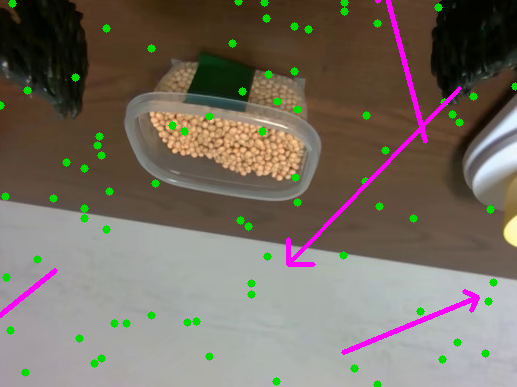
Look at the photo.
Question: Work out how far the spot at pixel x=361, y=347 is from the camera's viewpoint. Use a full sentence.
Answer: The spot at pixel x=361, y=347 has a depth from the camera of 53.9 centimeters.

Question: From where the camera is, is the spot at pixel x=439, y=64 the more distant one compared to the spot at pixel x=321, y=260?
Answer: nope

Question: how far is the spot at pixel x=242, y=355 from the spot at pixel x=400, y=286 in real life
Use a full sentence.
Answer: The spot at pixel x=400, y=286 and the spot at pixel x=242, y=355 sit about 28.7 centimeters from each other.

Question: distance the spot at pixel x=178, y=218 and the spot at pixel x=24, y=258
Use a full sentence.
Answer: Going straight from the spot at pixel x=178, y=218 to the spot at pixel x=24, y=258 covers 27.2 centimeters.

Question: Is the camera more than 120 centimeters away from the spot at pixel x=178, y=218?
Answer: nope

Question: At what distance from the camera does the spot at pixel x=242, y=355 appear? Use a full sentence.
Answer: The z-distance from the camera to the spot at pixel x=242, y=355 is 53.2 centimeters.

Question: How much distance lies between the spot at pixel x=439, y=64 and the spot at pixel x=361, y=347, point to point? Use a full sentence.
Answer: The vector from the spot at pixel x=439, y=64 to the spot at pixel x=361, y=347 has a length of 53.6 centimeters.

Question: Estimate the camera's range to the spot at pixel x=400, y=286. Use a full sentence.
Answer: The spot at pixel x=400, y=286 has a depth from the camera of 58.8 centimeters.

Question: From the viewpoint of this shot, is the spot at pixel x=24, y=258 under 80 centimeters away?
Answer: yep

